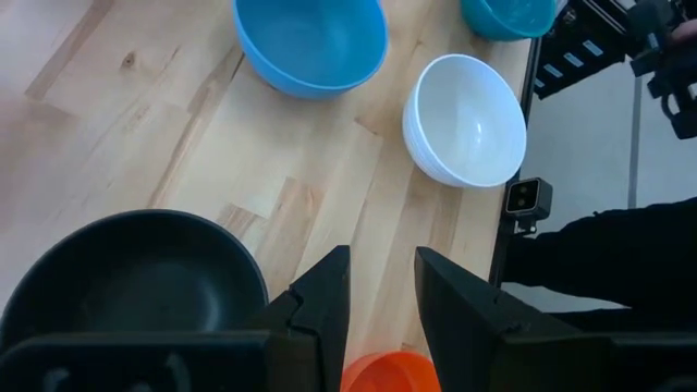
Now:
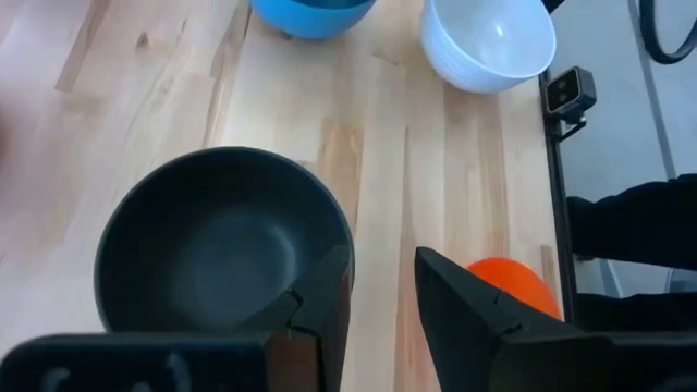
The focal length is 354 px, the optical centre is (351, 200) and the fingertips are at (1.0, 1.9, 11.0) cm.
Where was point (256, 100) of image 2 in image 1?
[227, 143]
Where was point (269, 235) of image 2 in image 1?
[198, 291]
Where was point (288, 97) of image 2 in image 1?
[259, 144]
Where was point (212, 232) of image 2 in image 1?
[143, 277]
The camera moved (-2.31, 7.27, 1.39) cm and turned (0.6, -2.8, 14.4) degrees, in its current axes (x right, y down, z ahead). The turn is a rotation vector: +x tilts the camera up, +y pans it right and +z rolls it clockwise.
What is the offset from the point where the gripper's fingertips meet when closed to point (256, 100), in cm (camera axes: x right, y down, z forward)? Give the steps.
Match in image 1: (227, 143)
Lens distortion: small
With the camera's turn undone = (227, 143) rotated by (-0.6, 2.8, -14.4) degrees = (237, 178)
Parallax in y = 178 − 100 = 78 px
Pixels from centre = 178 − 200 = -22 px
Depth = (focal length × move down − pixels from centre × move ahead) / parallax = (354 × 7.27 − (-22) × 1.39) / 78 = (2573.58 − (-30.58)) / 78 = 2604.16 / 78 = 33.4 cm
Right of the camera = (x − centre x) × depth / focal length = (256 − 351) × 33.4 / 354 = -9.0 cm
Down from the camera = (y − centre y) × depth / focal length = (100 − 200) × 33.4 / 354 = -9.4 cm
Offset = (right, down, depth) − fingertips = (-9.0, -9.4, 33.4) − (1.0, 1.9, 11.0) = (-10.0, -11.3, 22.4) cm
If I closed now, would that point be between the fingertips? no
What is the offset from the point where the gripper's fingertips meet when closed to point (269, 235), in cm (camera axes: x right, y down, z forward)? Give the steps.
Match in image 1: (198, 291)
Lens distortion: small
With the camera's turn undone = (198, 291) rotated by (-0.6, 2.8, -14.4) degrees = (245, 326)
Parallax in y = 326 − 235 = 91 px
Pixels from centre = 326 − 200 = 126 px
Depth = (focal length × move down − pixels from centre × move ahead) / parallax = (354 × 7.27 − 126 × 1.39) / 91 = (2573.58 − 175.14) / 91 = 2398.44 / 91 = 26.4 cm
Right of the camera = (x − centre x) × depth / focal length = (269 − 351) × 26.4 / 354 = -6.1 cm
Down from the camera = (y − centre y) × depth / focal length = (235 − 200) × 26.4 / 354 = 2.6 cm
Offset = (right, down, depth) − fingertips = (-6.1, 2.6, 26.4) − (1.0, 1.9, 11.0) = (-7.1, 0.7, 15.4) cm
If I closed now, would that point be between the fingertips? no
